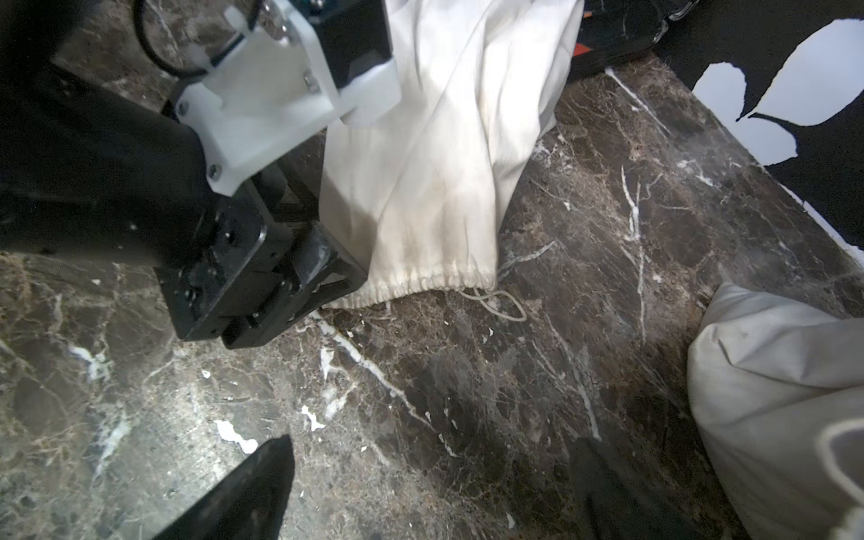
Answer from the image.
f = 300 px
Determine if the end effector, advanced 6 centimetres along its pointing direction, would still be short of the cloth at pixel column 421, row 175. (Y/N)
Y.
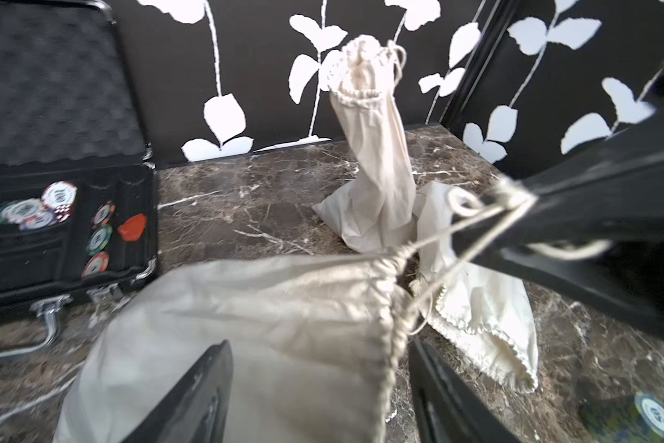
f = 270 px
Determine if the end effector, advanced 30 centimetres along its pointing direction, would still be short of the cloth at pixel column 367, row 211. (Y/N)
N.
